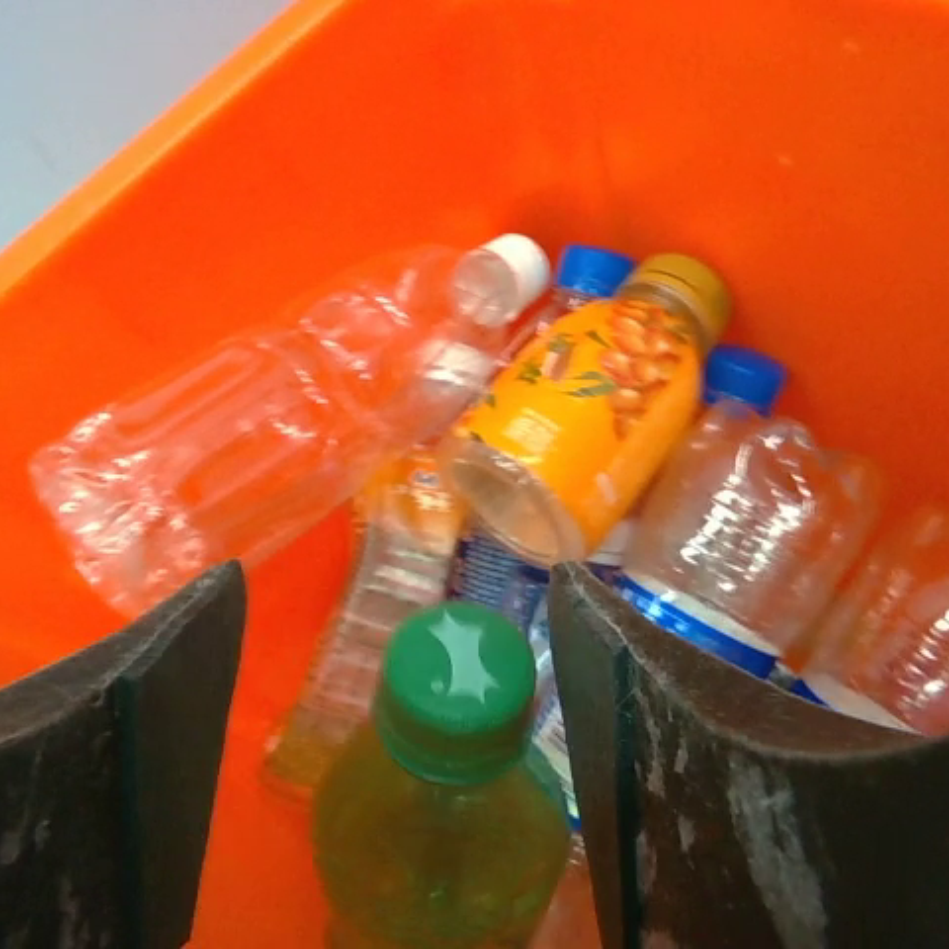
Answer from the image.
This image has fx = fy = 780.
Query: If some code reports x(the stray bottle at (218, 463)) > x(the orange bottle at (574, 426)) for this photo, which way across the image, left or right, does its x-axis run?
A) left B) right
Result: A
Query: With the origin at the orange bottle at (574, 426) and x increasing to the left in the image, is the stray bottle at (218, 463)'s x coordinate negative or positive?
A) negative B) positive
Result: B
